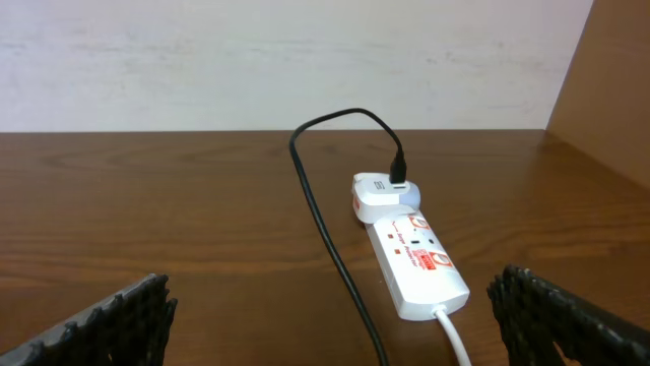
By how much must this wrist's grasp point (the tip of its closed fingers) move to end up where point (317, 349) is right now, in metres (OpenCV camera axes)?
(-0.003, 0.096, 0.160)

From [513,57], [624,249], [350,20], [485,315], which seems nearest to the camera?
[485,315]

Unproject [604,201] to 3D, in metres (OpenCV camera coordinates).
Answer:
(0.391, 0.028, 0.451)

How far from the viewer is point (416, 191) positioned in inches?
14.15

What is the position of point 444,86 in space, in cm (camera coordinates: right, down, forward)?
(22.7, -17.4, 60.8)

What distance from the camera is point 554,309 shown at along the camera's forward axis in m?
0.070

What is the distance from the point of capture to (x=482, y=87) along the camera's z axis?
61.8cm

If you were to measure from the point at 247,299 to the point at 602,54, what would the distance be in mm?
671

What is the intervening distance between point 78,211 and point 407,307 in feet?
1.272

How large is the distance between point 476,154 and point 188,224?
46.8 centimetres

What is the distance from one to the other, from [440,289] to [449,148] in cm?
35.3

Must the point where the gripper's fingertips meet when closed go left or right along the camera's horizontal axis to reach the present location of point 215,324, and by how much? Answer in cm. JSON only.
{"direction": "left", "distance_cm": 8.7}

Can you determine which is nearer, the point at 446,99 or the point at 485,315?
the point at 485,315

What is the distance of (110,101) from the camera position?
21.85 inches

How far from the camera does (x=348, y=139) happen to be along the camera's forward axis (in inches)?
23.44

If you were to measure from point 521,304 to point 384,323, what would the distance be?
218 millimetres

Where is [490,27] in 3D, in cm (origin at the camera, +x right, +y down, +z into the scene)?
(28.9, -26.3, 56.2)

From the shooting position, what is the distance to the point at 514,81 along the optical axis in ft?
2.028

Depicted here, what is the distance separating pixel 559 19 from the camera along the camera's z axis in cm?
56.6

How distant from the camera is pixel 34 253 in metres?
0.331

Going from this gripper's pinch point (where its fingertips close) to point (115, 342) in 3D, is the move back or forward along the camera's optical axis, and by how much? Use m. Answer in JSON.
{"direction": "back", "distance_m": 0.018}

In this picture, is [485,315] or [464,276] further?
[464,276]

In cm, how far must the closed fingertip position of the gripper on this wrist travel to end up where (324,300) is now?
21.2

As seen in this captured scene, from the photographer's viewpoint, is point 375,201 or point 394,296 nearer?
point 394,296

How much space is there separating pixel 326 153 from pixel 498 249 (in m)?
0.288

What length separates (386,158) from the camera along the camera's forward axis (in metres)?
0.536

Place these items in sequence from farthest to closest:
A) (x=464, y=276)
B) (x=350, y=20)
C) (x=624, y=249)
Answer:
(x=350, y=20)
(x=624, y=249)
(x=464, y=276)
